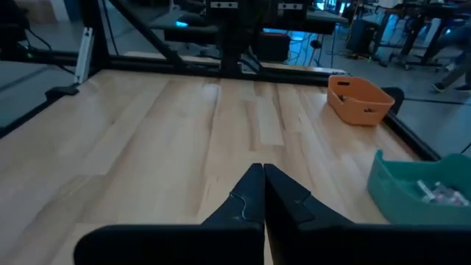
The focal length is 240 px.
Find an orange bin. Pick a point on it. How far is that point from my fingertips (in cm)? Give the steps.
Where the fingertips would meet: at (260, 174), depth ≈ 10.9 cm
Orange bin: at (360, 102), depth ≈ 48.2 cm
Ahead = object depth − fingertip depth = 48.2 − 10.9 = 37.3 cm
Right of the fingertips ≈ 24.1 cm
Down from the fingertips ≈ -8.2 cm
Total distance = √(ahead² + right² + down²) = √(37.3² + 24.1² + (-8.2)²) = 45.2 cm
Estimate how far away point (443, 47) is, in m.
3.942
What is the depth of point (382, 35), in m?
4.150
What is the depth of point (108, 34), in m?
0.647
